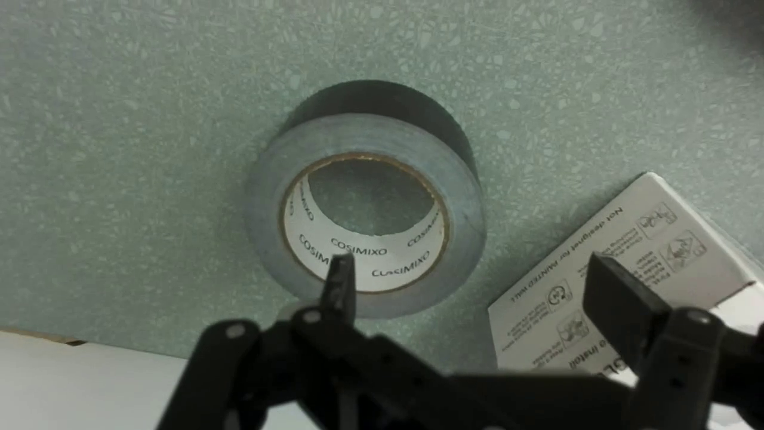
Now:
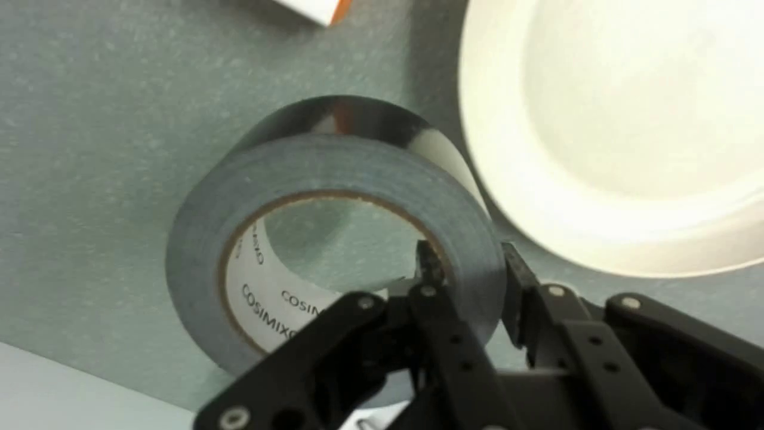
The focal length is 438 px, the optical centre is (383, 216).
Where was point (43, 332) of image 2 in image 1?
hidden
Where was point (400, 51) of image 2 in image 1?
out of view
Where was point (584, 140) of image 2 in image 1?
out of view
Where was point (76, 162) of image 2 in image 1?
[217, 138]
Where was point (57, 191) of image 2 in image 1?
[204, 179]
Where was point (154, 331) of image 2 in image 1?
hidden
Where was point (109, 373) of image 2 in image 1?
hidden
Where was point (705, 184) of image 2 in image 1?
out of view
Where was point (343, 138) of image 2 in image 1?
moved
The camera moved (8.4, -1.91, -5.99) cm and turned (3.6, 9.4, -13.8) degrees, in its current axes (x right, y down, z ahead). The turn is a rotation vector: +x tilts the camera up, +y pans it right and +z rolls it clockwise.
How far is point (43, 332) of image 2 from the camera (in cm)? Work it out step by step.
Match in image 1: hidden, so can't triangulate
Estimated depth: about 37.1 cm
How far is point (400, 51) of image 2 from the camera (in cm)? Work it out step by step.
Match in image 1: out of view, so can't triangulate
Estimated depth: about 24.8 cm
